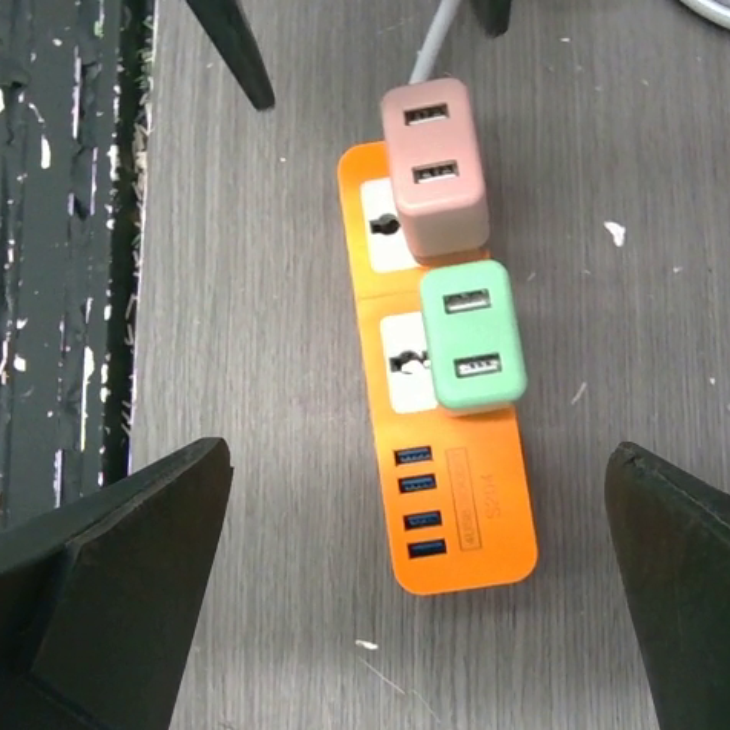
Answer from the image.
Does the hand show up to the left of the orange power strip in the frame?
Yes
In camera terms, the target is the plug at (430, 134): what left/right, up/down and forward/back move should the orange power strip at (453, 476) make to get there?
Left: 0.008 metres, then up: 0.101 metres, then back: 0.035 metres
